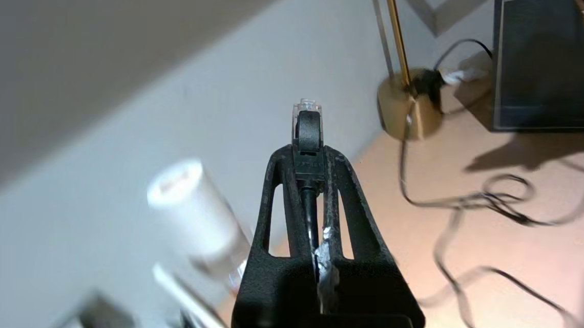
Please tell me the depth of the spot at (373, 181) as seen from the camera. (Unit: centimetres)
66.3 centimetres
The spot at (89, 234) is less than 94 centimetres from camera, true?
yes
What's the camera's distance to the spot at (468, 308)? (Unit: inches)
17.0 inches
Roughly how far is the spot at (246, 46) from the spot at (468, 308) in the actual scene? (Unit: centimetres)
46.0 centimetres
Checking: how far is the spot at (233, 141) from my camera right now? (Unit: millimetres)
481 millimetres
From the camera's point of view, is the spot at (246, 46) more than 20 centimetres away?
yes
